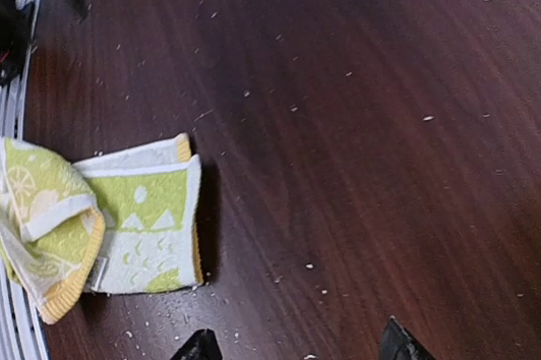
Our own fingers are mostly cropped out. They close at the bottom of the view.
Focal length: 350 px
<question>how much further does the gripper need to advance to be level with the towel at 109,220
[inches] Reply in plain English.</question>
<answer>It's 6.6 inches.</answer>
<question>I need to line up with the towel at 109,220. How far sideways? [inches] Reply in plain English.</question>
<answer>Close to 6.6 inches left.</answer>
